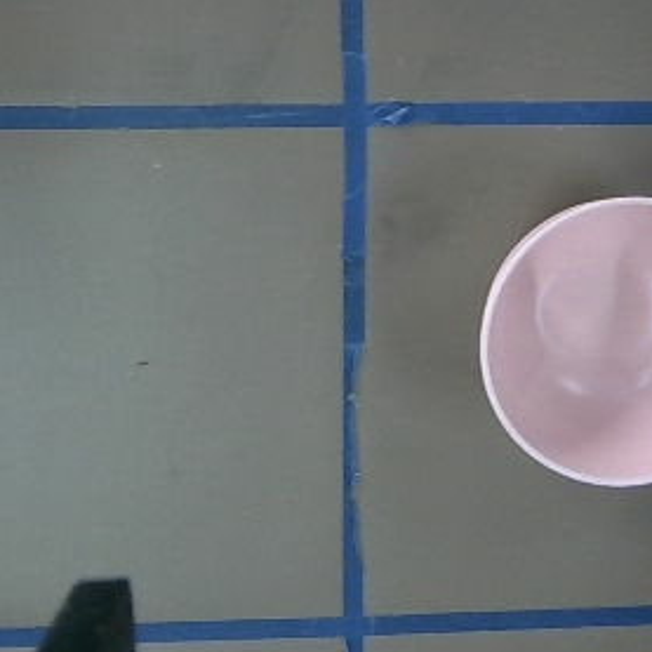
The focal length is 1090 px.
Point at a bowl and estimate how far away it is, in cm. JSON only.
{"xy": [627, 337], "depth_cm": 48.3}
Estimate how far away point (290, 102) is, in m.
0.459
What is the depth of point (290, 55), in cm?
45.5
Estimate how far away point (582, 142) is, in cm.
47.1
